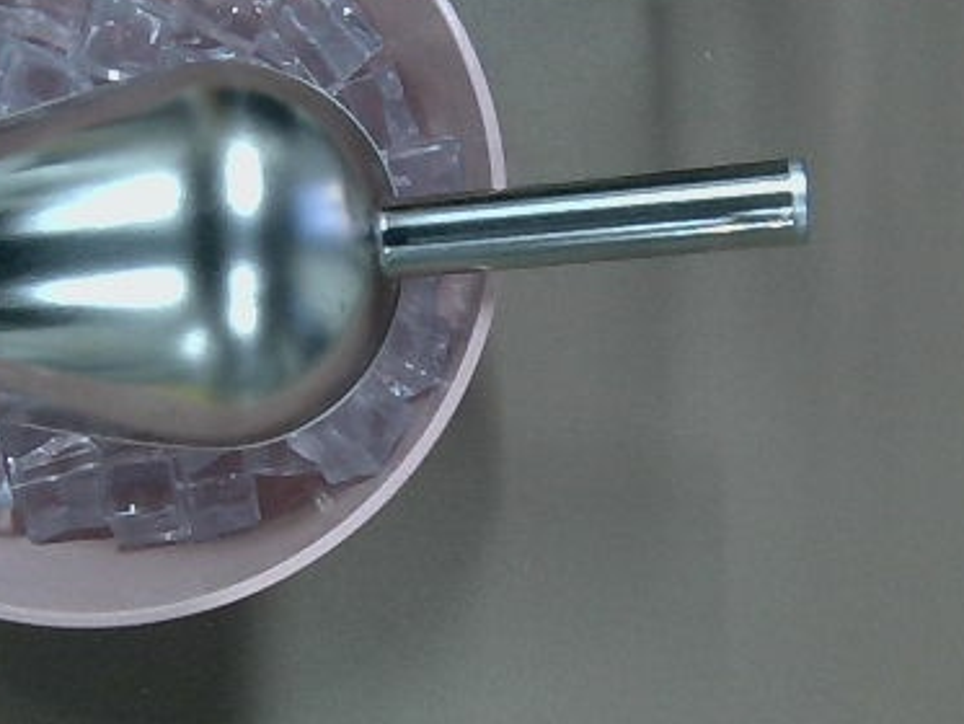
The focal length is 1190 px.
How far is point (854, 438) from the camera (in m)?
0.380
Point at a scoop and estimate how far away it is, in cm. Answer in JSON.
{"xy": [161, 259], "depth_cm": 27.3}
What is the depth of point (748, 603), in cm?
37.8
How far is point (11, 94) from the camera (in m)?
0.326
